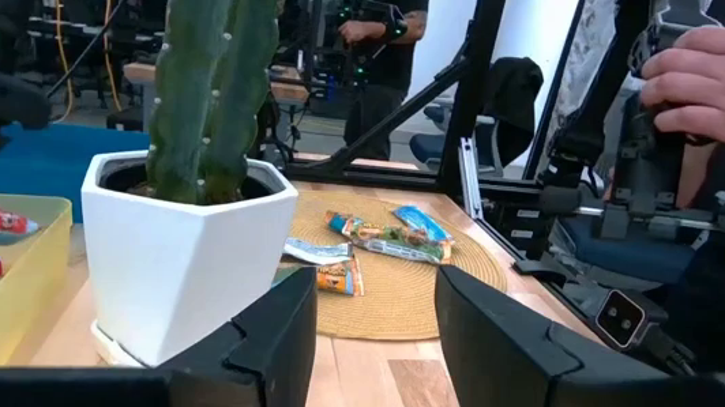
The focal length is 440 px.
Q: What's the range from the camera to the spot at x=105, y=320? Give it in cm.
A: 30.4 centimeters
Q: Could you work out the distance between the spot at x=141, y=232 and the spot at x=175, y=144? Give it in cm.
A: 5.7 centimeters
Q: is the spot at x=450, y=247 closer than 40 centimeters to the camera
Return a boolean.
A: false
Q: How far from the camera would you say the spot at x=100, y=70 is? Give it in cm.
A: 349.6 centimeters
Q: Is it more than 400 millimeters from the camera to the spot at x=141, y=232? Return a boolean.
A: false
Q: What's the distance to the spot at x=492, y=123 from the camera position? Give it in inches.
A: 103.1 inches
